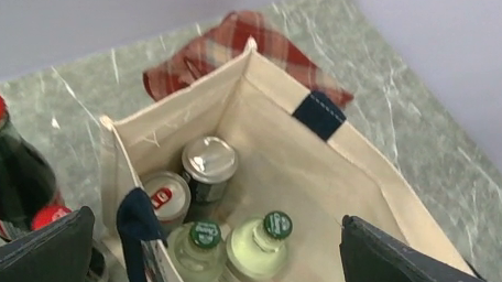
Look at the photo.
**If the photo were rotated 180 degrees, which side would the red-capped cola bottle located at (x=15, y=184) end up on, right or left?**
right

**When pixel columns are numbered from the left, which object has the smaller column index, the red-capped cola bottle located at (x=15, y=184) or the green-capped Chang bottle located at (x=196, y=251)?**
the red-capped cola bottle

